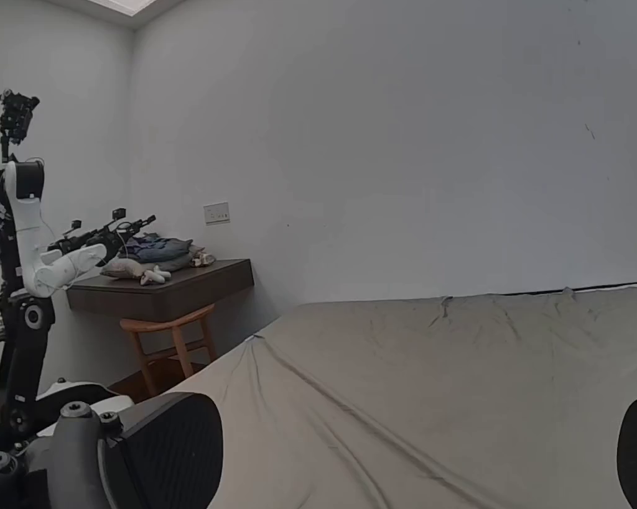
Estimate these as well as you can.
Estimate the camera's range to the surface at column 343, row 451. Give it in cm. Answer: Maybe 61.4 cm.
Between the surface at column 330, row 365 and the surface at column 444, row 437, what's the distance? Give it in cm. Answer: Looks like 46.2 cm.
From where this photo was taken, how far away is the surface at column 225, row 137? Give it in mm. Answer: That's 1772 mm.
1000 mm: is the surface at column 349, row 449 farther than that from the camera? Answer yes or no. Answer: no
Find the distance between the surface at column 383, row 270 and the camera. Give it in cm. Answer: 151.7 cm, roughly.
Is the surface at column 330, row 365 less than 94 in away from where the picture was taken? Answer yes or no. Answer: yes
